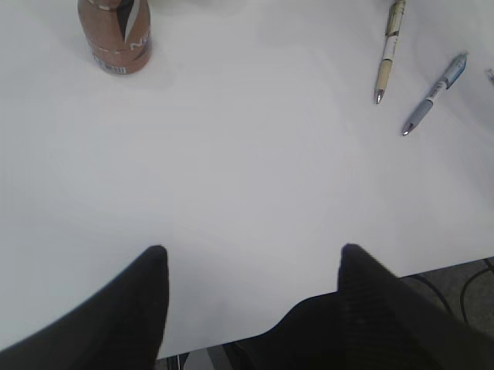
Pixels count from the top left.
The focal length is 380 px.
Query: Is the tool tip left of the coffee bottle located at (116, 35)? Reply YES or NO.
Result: NO
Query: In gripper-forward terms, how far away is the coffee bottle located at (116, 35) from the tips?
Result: about 22.2 cm
